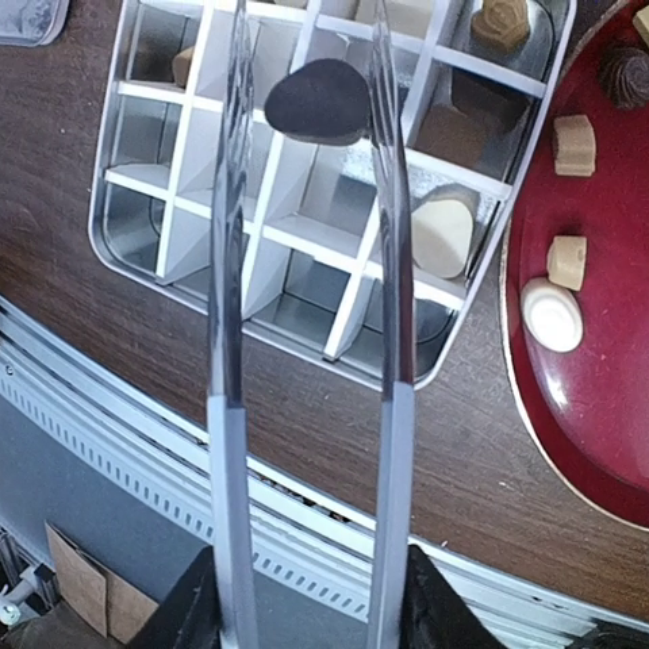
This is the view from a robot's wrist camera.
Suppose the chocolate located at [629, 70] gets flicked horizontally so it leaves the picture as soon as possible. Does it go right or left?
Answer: Right
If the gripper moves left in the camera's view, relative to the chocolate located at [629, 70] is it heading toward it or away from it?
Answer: Away from it
